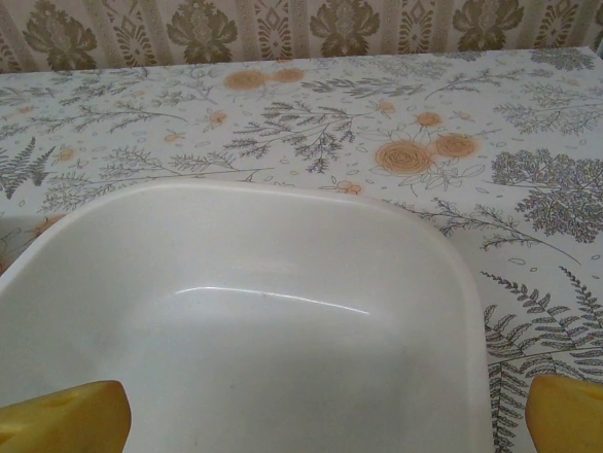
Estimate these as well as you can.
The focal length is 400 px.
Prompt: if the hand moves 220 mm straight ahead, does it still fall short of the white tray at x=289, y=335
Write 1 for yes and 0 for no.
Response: 0

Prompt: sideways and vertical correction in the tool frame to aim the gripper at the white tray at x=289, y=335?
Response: Move 16 mm to the left and 48 mm down.

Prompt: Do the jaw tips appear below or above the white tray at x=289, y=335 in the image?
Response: In the image, the jaw tips are below the white tray at x=289, y=335.

